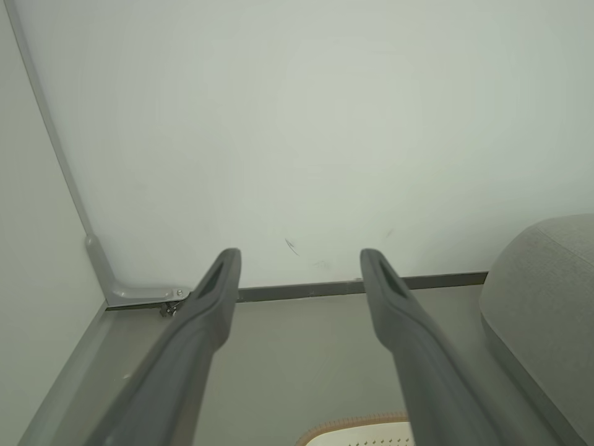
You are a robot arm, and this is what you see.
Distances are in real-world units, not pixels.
What's the distance between the spot at <340, 325> and the spot at <487, 365>? Answer in a sentence.
The estimated distance from the spot at <487, 365> to the spot at <340, 325> is 36.3 cm.
Judging by depth only, is the spot at <253, 161> nearer to the viewer than the spot at <169, 284>? Return a boolean.
true
Tell me the distance between the camera and the spot at <340, 325>. Answer in a sentence.
The distance between the lens and the spot at <340, 325> is 80.0 cm.
What's the camera depth reading for the spot at <401, 140>? Answer in a sentence.
The distance from the camera to the spot at <401, 140> is 72.3 cm.
